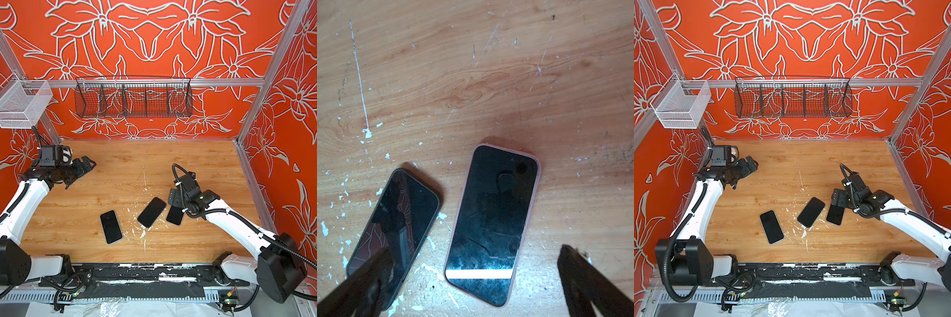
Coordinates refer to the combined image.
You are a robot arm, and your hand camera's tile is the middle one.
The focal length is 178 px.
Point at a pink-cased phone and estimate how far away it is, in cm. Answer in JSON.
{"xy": [493, 224], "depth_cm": 18.9}
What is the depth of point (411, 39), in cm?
24.2
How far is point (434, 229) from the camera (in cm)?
21.4
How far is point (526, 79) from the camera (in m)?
0.201
